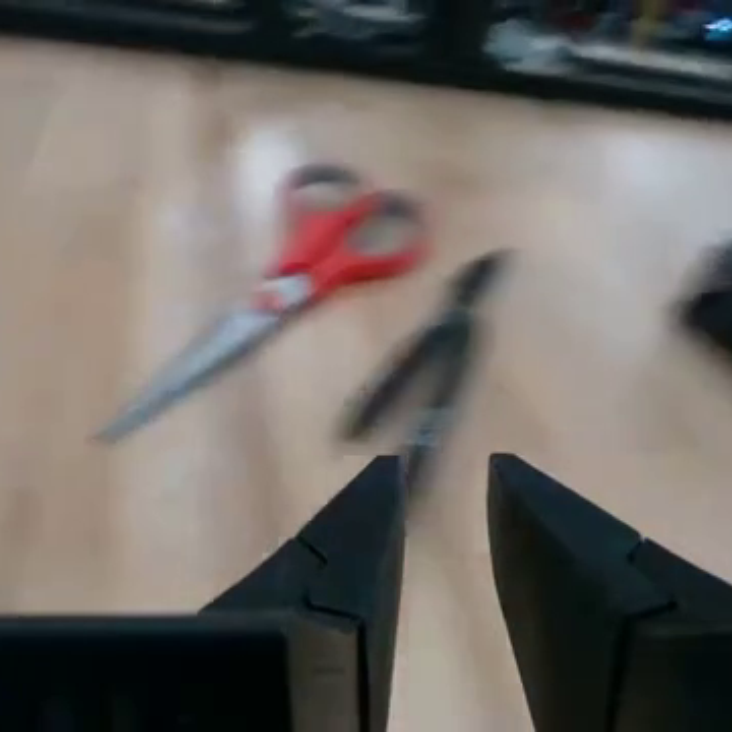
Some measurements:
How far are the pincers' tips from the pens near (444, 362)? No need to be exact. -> 139 millimeters
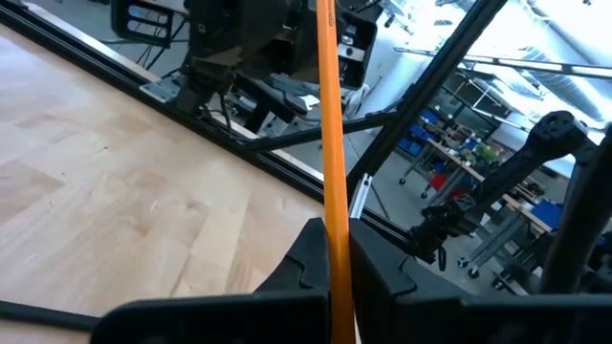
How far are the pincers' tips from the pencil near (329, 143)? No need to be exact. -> 34 millimeters
